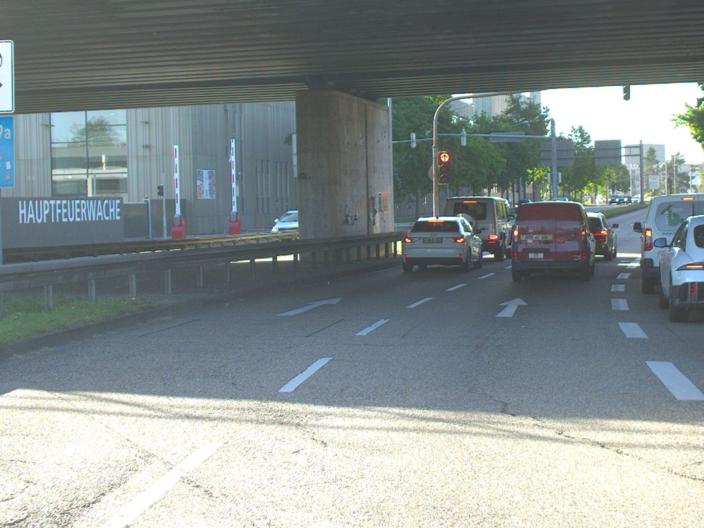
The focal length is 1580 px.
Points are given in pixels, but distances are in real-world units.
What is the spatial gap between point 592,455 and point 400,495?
1.77m

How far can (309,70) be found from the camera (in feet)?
145

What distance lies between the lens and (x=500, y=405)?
11646mm

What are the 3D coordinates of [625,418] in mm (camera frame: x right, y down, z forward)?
(1920, 1081, 11077)

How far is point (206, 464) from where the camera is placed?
8935 millimetres

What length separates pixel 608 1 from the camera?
92.7 ft

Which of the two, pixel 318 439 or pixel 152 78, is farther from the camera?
pixel 152 78

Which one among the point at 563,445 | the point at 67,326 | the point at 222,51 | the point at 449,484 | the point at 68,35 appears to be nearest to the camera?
the point at 449,484

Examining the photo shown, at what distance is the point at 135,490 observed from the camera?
26.7ft

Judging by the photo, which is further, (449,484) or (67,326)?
(67,326)

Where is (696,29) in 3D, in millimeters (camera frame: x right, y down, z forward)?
(7380, -4987, 33646)

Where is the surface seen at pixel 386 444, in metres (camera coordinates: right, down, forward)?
(0.22, 1.10, 9.70)

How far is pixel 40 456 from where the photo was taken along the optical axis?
30.1 feet

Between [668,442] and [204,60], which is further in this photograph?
[204,60]

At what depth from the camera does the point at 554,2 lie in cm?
2836

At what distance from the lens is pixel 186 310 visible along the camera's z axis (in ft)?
72.1

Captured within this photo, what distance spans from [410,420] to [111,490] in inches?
125

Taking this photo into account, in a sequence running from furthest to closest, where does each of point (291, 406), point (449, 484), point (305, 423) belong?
point (291, 406)
point (305, 423)
point (449, 484)

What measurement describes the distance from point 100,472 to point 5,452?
35.3 inches

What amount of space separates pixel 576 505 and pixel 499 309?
14.5 meters

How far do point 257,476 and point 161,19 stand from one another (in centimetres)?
2221

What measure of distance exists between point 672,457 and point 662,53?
107ft

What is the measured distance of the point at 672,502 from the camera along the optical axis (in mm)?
7986
